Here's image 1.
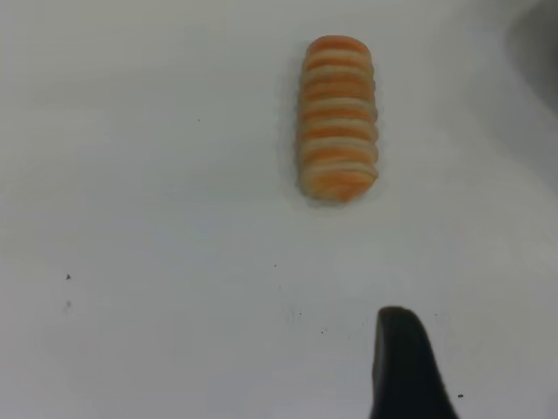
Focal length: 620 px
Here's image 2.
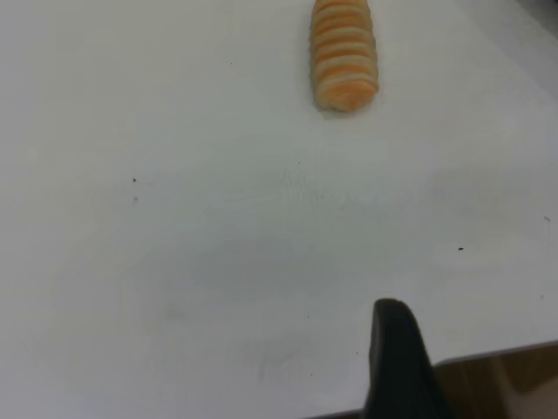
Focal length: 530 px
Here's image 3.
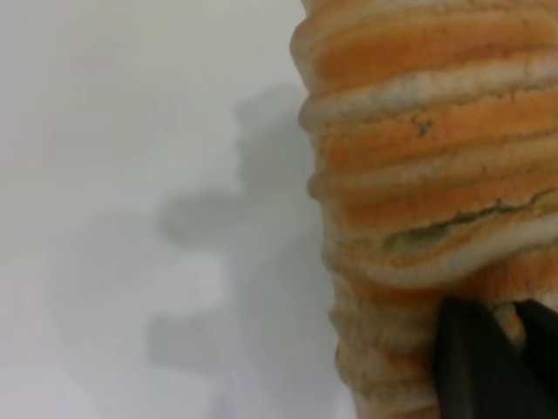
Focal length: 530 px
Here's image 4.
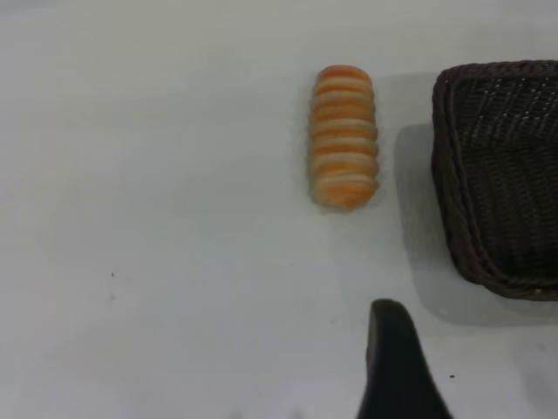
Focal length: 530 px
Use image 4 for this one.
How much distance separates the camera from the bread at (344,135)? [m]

0.493

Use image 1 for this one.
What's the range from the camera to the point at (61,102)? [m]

0.523

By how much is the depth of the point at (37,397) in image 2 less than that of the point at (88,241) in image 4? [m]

0.063

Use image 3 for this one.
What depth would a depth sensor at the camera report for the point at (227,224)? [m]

0.301

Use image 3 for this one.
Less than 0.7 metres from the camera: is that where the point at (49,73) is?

Yes.

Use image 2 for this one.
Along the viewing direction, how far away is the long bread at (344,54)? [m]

0.517

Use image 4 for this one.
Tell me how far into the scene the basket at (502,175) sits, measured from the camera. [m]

0.517

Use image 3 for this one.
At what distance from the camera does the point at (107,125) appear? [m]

0.300

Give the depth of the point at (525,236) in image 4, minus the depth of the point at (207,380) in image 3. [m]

0.197

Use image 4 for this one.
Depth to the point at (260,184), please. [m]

0.510

